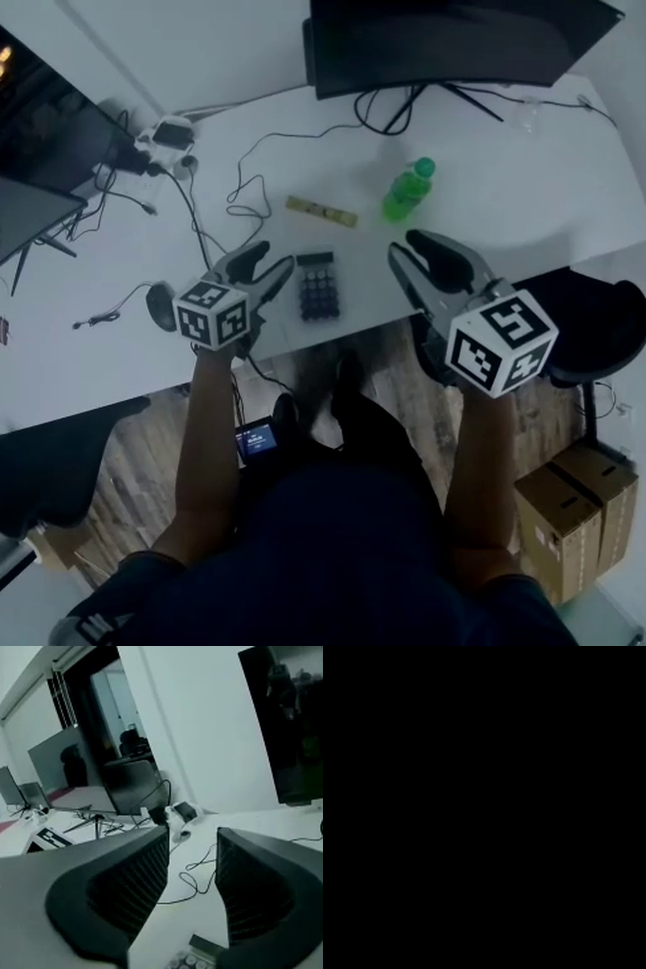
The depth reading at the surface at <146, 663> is 613 mm.
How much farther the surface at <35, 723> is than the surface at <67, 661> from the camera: 475 mm.
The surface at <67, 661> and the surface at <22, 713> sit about 876 mm from each other.
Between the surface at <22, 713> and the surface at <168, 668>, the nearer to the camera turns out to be the surface at <168, 668>.
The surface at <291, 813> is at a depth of 540 mm.
